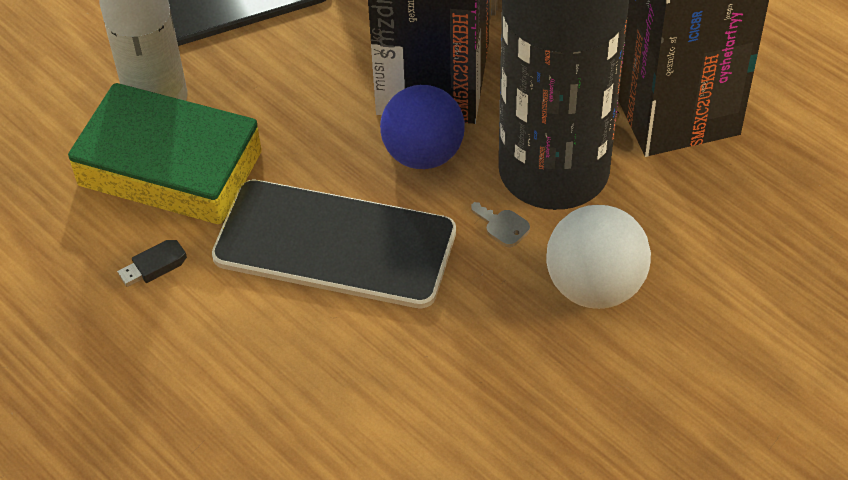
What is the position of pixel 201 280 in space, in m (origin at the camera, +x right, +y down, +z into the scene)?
(-0.144, 0.026, 1.014)

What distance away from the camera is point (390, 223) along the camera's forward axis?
40.47 inches

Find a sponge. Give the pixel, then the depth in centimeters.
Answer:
(166, 152), 103.7 centimeters

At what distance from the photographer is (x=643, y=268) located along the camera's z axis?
0.959 metres

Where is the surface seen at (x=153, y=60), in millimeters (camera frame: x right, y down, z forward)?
(-182, -121, 1055)

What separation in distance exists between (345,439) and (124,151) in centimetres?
25.4

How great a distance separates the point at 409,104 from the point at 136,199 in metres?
0.195

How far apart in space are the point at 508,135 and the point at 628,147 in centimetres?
10.6

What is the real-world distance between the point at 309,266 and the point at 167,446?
150mm

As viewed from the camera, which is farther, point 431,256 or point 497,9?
point 497,9

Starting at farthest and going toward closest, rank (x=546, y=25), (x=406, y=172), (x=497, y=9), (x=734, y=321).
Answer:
1. (x=497, y=9)
2. (x=406, y=172)
3. (x=734, y=321)
4. (x=546, y=25)

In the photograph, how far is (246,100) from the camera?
110.8 centimetres

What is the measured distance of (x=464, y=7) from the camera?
100.0 cm

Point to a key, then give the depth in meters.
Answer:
(503, 225), 1.031 meters

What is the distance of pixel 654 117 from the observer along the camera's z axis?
3.398 ft

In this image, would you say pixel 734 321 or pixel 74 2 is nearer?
pixel 734 321

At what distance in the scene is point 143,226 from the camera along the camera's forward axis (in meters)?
1.042

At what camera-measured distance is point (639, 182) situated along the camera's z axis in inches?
41.52

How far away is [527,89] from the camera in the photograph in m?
0.959
